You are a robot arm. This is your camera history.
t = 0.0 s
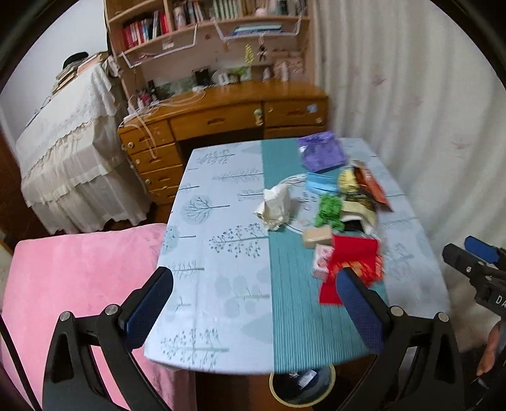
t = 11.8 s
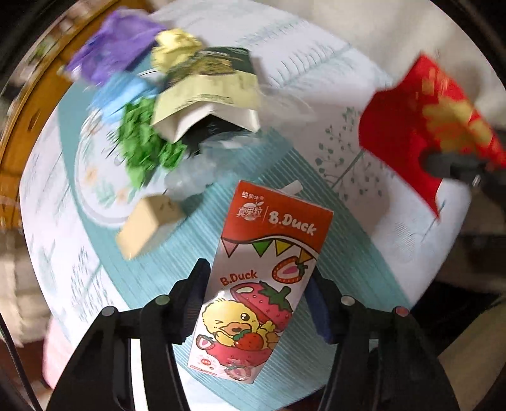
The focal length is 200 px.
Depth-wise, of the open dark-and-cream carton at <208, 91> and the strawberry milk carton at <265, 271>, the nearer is the strawberry milk carton.
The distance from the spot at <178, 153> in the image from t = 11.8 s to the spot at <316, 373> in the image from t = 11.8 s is 10 in.
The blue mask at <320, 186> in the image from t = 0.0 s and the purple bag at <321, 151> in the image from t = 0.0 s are 6 in apart.
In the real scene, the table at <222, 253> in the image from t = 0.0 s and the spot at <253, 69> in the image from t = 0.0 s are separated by 51 in, point to point.
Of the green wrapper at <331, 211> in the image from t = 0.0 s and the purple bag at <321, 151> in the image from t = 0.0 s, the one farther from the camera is the purple bag.
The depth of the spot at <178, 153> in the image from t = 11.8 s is 6 in.
